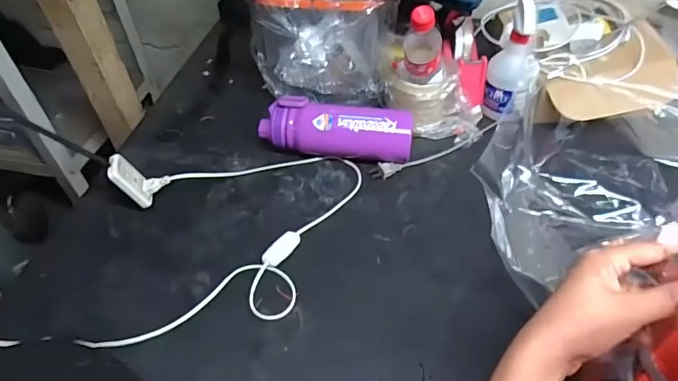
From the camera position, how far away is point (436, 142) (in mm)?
743

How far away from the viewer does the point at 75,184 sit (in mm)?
1107

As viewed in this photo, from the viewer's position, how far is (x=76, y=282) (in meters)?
0.576

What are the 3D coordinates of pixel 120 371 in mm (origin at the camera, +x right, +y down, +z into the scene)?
(-234, 194, 493)

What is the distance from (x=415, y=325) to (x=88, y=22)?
30.34 inches

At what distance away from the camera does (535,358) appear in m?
0.301

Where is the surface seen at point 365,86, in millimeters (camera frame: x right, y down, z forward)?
(44, -170, 753)

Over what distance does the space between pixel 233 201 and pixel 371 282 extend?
0.236 meters

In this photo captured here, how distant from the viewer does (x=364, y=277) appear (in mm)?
581

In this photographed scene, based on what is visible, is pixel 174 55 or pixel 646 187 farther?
pixel 174 55

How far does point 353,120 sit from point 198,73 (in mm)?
388

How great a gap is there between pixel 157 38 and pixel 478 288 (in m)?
1.165

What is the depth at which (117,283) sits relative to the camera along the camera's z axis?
57.1 cm

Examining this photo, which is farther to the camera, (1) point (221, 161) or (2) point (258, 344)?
(1) point (221, 161)

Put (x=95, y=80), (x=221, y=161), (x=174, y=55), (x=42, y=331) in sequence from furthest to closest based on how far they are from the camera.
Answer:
1. (x=174, y=55)
2. (x=95, y=80)
3. (x=221, y=161)
4. (x=42, y=331)

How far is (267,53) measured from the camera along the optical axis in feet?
2.556

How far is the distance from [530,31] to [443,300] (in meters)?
0.406

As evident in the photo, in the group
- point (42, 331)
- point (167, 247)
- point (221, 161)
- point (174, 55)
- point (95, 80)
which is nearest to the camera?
point (42, 331)

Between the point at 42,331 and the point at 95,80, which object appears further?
the point at 95,80

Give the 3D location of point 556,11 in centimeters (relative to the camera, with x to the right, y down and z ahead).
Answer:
(37.7, -31.0, 79.8)

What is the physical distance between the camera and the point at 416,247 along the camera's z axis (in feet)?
1.994

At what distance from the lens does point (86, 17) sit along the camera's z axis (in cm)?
82.5

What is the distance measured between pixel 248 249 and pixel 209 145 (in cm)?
22.8
